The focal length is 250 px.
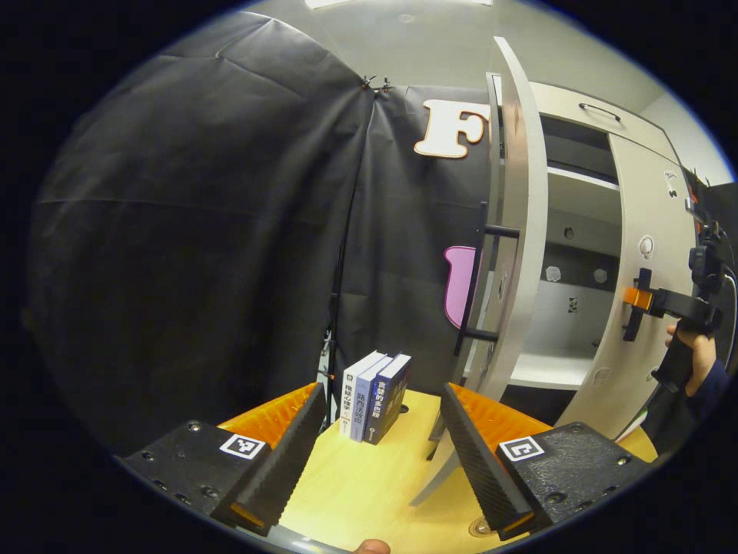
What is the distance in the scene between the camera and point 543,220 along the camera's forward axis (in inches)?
5.08

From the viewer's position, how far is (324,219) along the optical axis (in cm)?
60.9

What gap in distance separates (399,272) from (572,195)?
536 millimetres

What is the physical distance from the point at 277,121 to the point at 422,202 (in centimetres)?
47.0

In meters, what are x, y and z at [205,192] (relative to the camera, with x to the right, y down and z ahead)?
(-0.310, -0.180, 0.363)

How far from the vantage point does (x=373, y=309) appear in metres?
0.746

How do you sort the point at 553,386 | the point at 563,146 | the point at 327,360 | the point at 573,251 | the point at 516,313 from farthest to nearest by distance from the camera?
the point at 327,360, the point at 573,251, the point at 563,146, the point at 553,386, the point at 516,313

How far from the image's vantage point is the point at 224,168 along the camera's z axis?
372 millimetres

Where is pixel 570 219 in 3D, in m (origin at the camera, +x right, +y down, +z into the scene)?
(0.553, -0.187, 0.497)

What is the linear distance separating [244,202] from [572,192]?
2.292ft

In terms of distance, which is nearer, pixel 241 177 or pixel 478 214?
pixel 241 177

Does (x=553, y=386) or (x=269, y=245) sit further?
(x=269, y=245)

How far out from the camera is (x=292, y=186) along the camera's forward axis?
50.4cm

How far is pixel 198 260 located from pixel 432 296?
623mm

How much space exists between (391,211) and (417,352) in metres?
0.511

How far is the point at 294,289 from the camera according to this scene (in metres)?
0.610

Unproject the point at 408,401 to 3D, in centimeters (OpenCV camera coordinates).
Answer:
(12.9, 48.3, 73.7)

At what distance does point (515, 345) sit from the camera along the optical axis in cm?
14.0

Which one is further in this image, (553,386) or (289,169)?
(289,169)

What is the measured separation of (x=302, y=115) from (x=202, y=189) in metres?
0.308

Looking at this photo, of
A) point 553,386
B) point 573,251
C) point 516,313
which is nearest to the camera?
point 516,313

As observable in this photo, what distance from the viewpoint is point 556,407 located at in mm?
473

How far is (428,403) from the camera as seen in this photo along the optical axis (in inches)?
28.44
